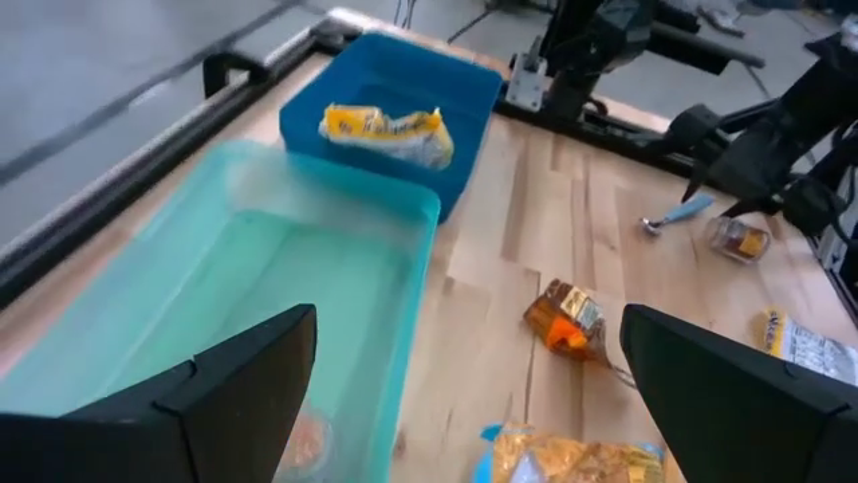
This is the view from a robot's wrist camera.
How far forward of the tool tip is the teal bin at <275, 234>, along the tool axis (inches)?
roughly 10.4 inches

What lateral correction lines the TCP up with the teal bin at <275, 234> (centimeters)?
left 14.9 centimeters

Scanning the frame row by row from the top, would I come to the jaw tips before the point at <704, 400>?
yes

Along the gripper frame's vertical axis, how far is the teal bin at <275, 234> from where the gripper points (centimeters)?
down 6.5 centimeters

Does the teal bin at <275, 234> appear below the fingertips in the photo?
no

